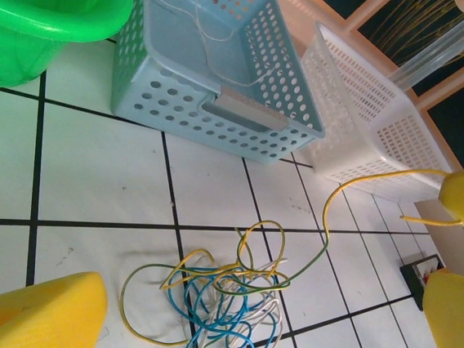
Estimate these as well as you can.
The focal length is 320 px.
Left/right direction to push the blue basket at pixel column 196, row 92 to the green basket at pixel column 46, row 11: left.
The answer for where the green basket at pixel column 46, row 11 is vertically in the image relative to the blue basket at pixel column 196, row 92 is up.
toward the blue basket at pixel column 196, row 92, the camera-relative depth direction for the green basket at pixel column 46, row 11: farther
